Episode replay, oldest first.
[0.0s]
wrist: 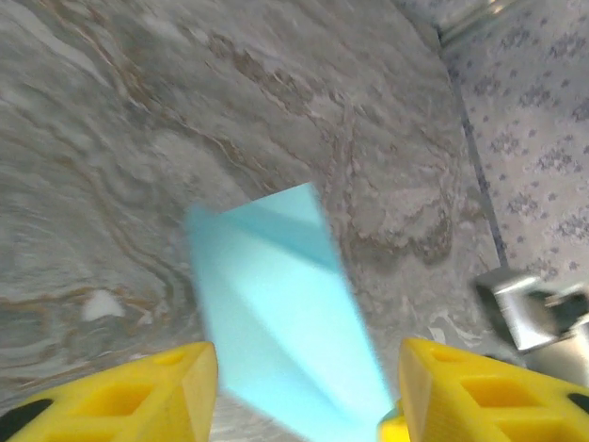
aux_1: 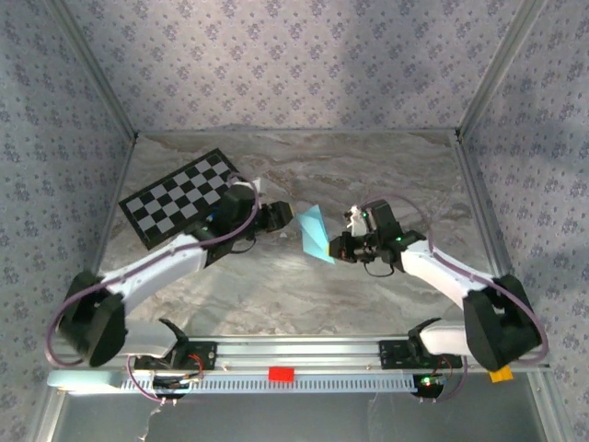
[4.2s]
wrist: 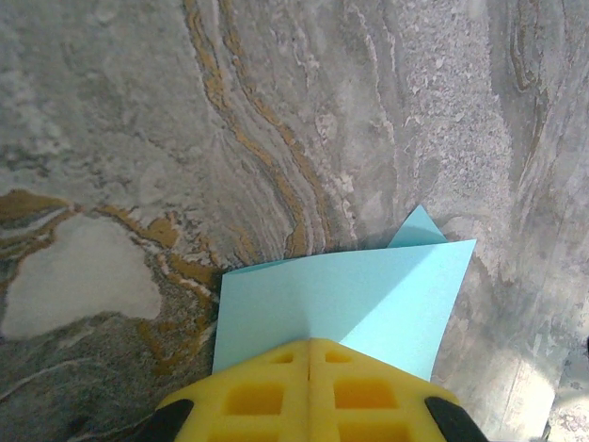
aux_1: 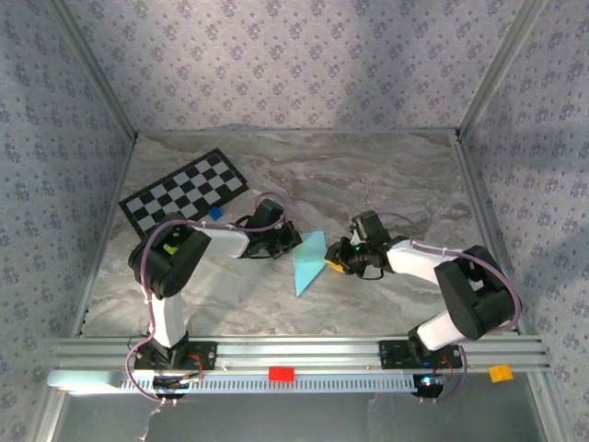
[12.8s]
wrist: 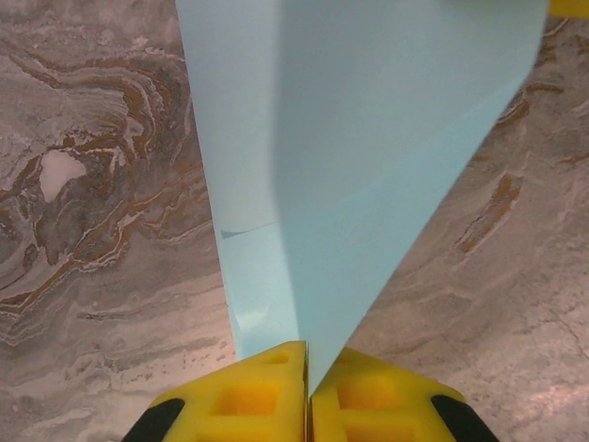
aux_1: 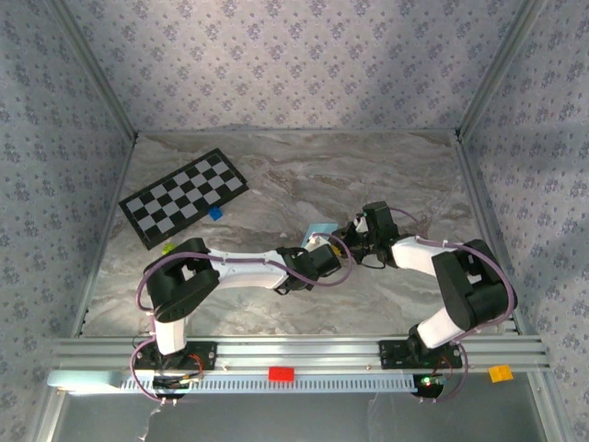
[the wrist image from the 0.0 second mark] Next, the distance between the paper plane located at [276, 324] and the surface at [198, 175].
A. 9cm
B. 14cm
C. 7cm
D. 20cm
B
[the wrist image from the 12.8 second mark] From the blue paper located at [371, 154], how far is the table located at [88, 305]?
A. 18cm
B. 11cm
B
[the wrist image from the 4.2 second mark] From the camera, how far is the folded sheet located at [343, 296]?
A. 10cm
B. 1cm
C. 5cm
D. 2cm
A
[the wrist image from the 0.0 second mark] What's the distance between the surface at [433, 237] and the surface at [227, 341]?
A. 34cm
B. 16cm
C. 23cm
A
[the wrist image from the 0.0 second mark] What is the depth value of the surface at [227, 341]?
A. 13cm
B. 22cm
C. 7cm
B
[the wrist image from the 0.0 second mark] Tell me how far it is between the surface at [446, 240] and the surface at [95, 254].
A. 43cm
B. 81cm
A
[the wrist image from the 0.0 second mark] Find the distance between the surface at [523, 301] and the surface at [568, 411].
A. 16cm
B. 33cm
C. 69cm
A
